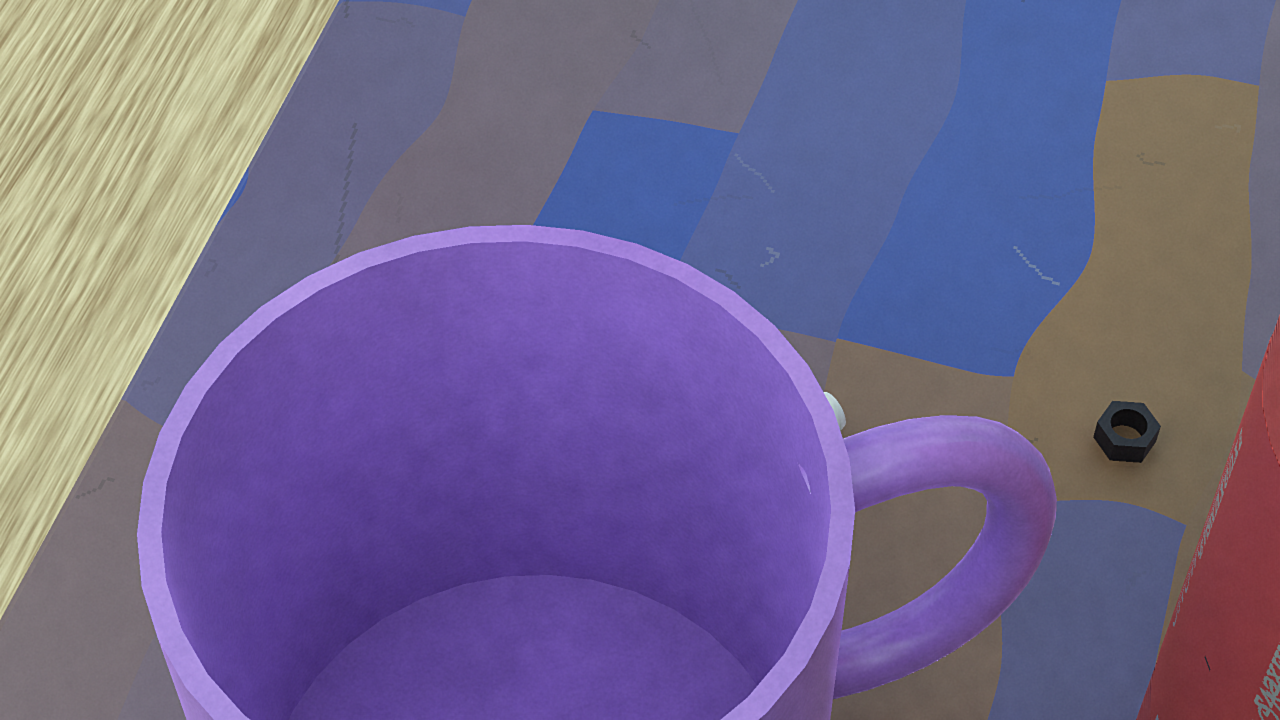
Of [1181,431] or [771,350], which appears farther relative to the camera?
[1181,431]

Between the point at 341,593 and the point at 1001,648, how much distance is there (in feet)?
0.359

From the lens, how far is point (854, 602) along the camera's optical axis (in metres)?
0.379

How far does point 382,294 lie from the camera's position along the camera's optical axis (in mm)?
312

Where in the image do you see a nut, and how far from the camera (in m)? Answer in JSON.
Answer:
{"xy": [1131, 419], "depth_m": 0.399}

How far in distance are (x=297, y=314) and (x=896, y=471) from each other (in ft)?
0.274

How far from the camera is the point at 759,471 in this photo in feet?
1.051

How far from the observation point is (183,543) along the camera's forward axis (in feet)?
0.968

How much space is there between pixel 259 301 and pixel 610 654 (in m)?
0.102

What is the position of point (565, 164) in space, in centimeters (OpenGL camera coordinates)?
(-1.5, 3.8, -44.0)

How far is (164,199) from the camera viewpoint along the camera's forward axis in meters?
1.394

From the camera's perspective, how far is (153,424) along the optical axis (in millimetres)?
403

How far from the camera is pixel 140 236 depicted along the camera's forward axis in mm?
1375

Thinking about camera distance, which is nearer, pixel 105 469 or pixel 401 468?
pixel 401 468

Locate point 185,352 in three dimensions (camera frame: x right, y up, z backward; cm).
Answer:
(-8.4, 0.1, -41.2)

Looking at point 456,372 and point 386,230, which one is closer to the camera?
point 456,372

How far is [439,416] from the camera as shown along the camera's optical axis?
0.339 meters

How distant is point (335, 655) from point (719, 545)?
69 millimetres
